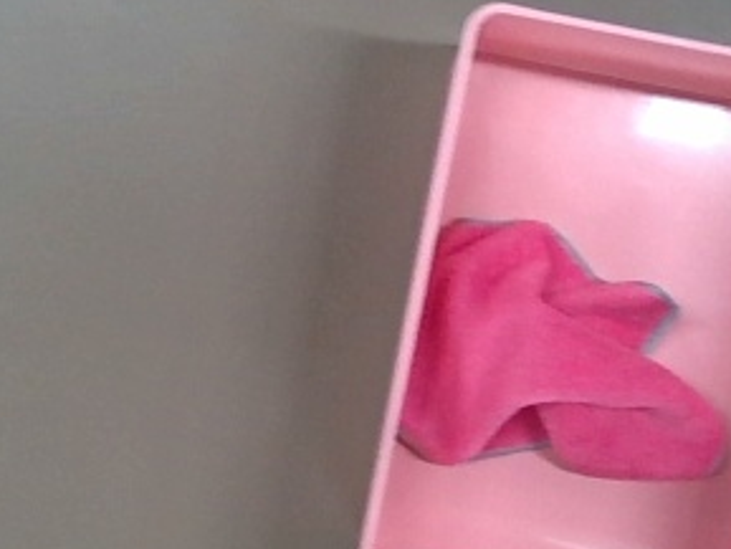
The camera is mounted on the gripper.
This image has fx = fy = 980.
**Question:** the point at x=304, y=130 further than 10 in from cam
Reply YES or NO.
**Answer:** YES

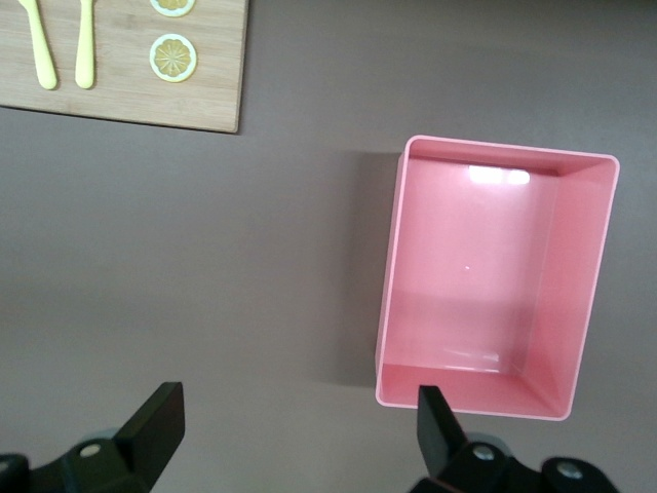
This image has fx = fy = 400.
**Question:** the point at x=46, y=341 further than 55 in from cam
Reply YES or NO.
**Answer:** NO

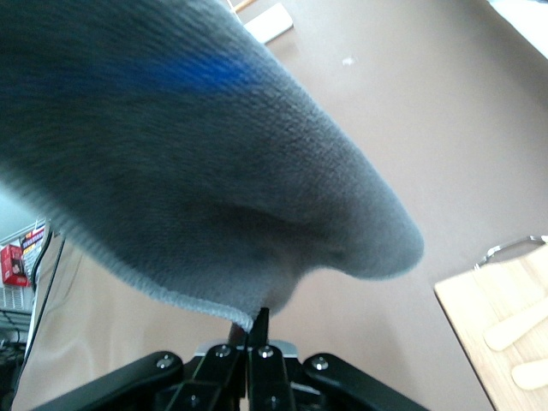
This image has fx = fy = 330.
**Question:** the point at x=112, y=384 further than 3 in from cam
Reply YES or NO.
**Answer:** YES

